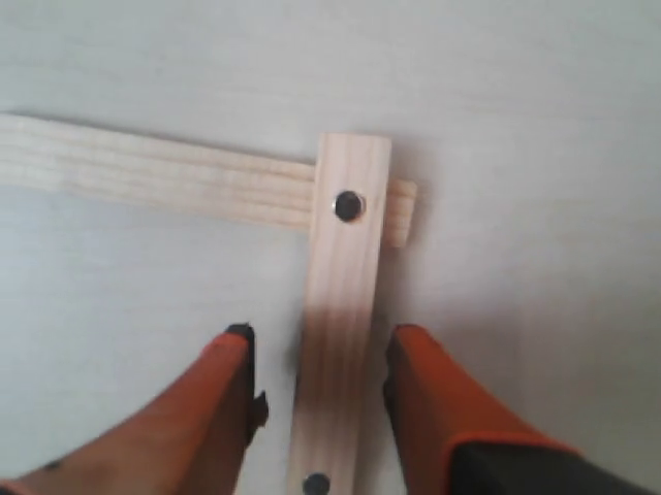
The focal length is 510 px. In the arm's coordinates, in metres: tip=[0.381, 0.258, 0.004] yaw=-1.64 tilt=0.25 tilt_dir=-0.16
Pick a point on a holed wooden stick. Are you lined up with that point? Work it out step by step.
Holed wooden stick: at (346, 300)
Going straight down, the gripper lands at: (326, 358)
Offset right in the image ~ 0.005 m
Offset up in the image ~ 0.013 m
Image right, in the arm's axes = (cos(yaw), sin(yaw)) = (cos(-1.64), sin(-1.64)) = (-0.069, -0.998)
Image up, in the arm's axes = (-sin(yaw), cos(yaw)) = (0.998, -0.069)
Move = offset right * image right + offset up * image up = 0.005 * (-0.069, -0.998) + 0.013 * (0.998, -0.069) = (0.013, -0.006) m
Target = tip + move = (0.381, 0.258) + (0.013, -0.006) = (0.394, 0.252) m
Length of the move = sqrt(0.013**2 + (-0.006)**2) = 0.014 m
Lined up (within 0.02 m)? 0.014 < 0.02, so yes
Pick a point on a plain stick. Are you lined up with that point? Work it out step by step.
Plain stick: at (156, 176)
Going straight down, the gripper lands at: (326, 358)
Offset right in the image ~ -0.041 m
Offset up in the image ~ 0.042 m
Image right, in the arm's axes = (cos(yaw), sin(yaw)) = (cos(-1.64), sin(-1.64)) = (-0.069, -0.998)
Image up, in the arm's axes = (-sin(yaw), cos(yaw)) = (0.998, -0.069)
Move = offset right * image right + offset up * image up = -0.041 * (-0.069, -0.998) + 0.042 * (0.998, -0.069) = (0.045, 0.038) m
Target = tip + move = (0.381, 0.258) + (0.045, 0.038) = (0.426, 0.296) m
Length of the move = sqrt(0.045**2 + 0.038**2) = 0.059 m
Lined up (within 0.02 m)? 0.059 >= 0.02, so no
